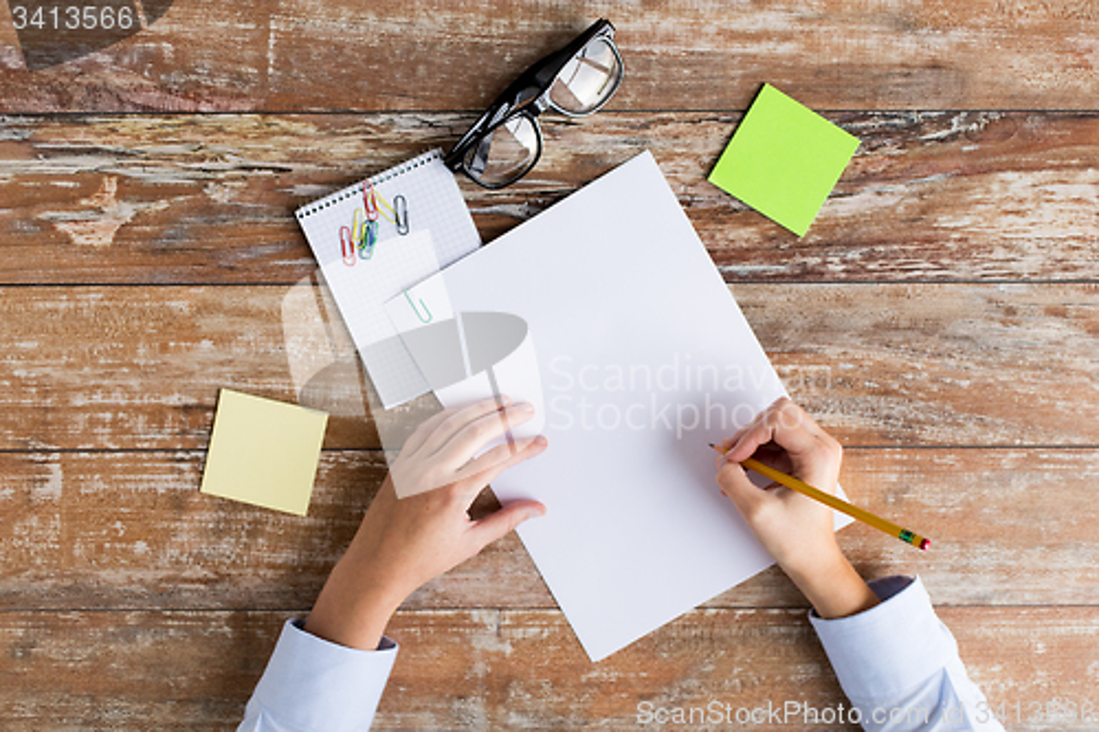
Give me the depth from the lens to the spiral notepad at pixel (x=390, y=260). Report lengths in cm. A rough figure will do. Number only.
60
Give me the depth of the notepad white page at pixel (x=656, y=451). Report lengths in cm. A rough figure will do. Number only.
61
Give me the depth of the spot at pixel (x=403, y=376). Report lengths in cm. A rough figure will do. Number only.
60
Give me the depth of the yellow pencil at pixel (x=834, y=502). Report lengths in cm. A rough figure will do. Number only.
52
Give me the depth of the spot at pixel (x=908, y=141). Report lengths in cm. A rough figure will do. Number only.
60
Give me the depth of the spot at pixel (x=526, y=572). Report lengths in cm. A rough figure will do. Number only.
62
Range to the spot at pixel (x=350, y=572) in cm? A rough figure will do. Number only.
59
